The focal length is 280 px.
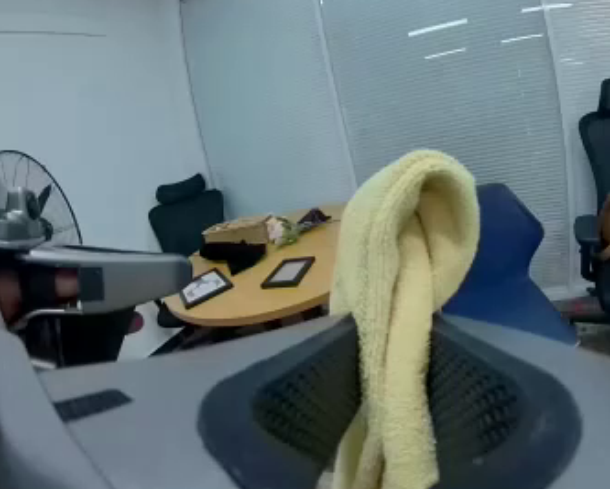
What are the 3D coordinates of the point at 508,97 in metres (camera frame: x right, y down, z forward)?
(0.843, -0.603, 0.843)

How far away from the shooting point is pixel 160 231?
1859 millimetres

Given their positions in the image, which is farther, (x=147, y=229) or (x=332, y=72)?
(x=147, y=229)

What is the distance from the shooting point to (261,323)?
710 millimetres

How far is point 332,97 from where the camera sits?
127.7cm

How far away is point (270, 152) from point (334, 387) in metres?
1.645

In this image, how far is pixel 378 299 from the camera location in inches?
3.81

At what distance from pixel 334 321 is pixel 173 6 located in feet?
8.223

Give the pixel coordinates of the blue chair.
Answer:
(519, 244)

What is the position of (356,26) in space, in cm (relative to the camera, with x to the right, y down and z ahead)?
(18.2, -102.9, 105.4)

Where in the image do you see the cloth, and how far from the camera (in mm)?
(396,339), 98 mm

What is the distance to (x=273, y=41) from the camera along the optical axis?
131.5cm

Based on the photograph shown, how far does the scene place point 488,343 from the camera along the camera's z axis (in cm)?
7.2

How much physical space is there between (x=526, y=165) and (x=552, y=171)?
12.7 cm

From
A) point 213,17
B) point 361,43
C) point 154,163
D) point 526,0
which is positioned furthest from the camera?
point 154,163

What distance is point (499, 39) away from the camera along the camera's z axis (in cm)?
74.9

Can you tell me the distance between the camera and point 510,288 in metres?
0.836

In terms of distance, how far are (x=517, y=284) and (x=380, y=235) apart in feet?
3.442

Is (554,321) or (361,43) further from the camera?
(361,43)
